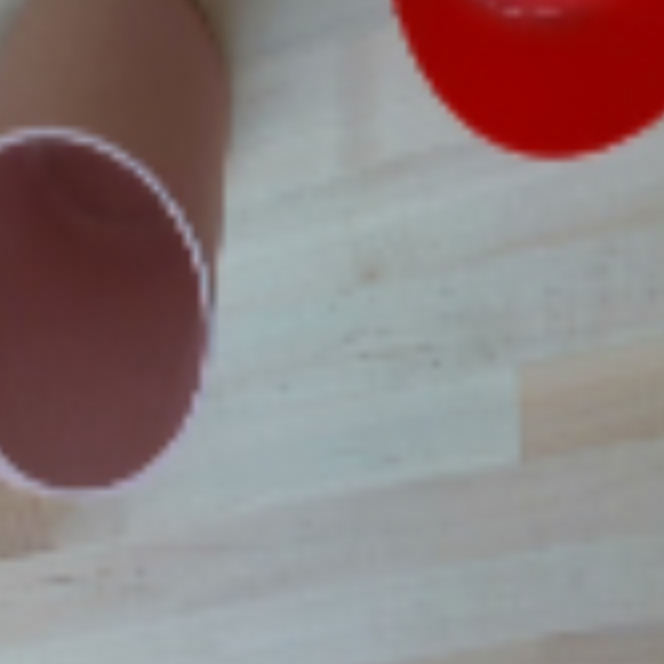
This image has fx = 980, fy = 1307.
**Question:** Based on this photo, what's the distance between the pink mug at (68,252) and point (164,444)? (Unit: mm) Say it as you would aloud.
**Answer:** Eighty-nine millimetres

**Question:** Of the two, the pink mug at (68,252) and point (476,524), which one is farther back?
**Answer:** Point (476,524)

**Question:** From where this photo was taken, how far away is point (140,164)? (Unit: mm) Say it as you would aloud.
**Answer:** Two hundred forty-eight millimetres

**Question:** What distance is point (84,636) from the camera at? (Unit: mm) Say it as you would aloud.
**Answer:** Four hundred thirty-five millimetres

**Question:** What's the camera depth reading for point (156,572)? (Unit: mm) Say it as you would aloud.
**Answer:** Four hundred twenty-four millimetres

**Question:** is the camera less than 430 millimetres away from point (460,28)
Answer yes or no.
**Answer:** Yes

